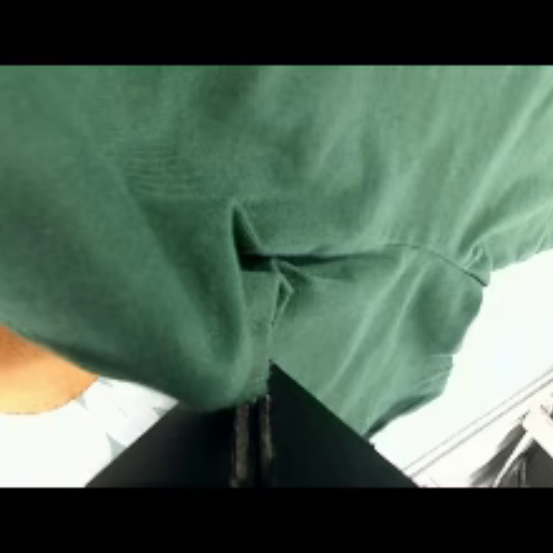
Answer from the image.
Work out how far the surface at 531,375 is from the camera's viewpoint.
51.5 cm.
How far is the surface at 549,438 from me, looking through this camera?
54.9 cm.
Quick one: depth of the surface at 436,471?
48.4 cm.
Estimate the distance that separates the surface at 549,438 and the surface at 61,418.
50.3 cm.
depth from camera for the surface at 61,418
16.3 cm.
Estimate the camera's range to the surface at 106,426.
17.8 cm.
